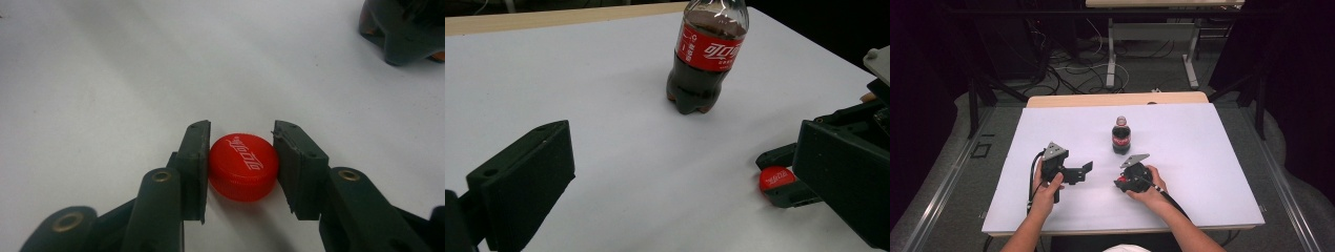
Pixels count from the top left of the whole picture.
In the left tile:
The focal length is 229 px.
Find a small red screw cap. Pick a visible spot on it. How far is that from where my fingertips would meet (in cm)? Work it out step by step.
Where the fingertips would meet: pixel (239, 138), depth ≈ 11.2 cm
Small red screw cap: pixel (242, 166), depth ≈ 7.7 cm
Ahead = object depth − fingertip depth = 7.7 − 11.2 = -3.5 cm
Right of the fingertips ≈ -0.2 cm
Down from the fingertips ≈ 0.7 cm
Straight-line distance = √(ahead² + right² + down²) = √((-3.5)² + (-0.2)² + 0.7²) = 3.6 cm
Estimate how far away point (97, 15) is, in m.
0.163
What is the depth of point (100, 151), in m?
0.119
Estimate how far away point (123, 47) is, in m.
0.149
